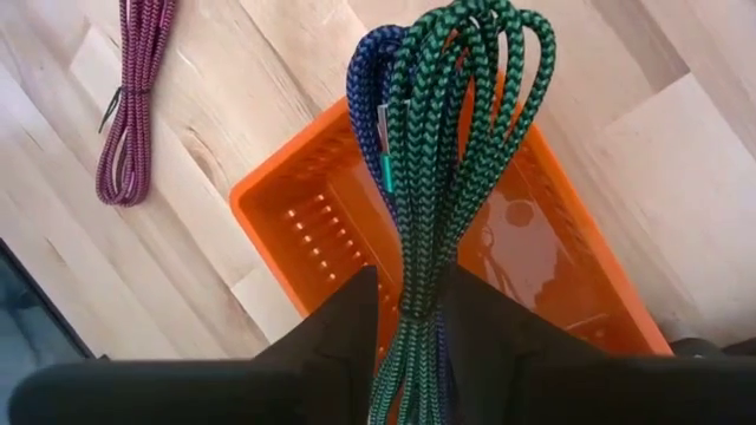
What's the forward offset of the orange basket near 306,224 from the fingertips along the tool axis? Measure in centimeters. Digits only.
Answer:
7.1
how much to nudge the hand left or right for the orange basket near 306,224
Measure in centimeters.
Answer:
left: 4.3
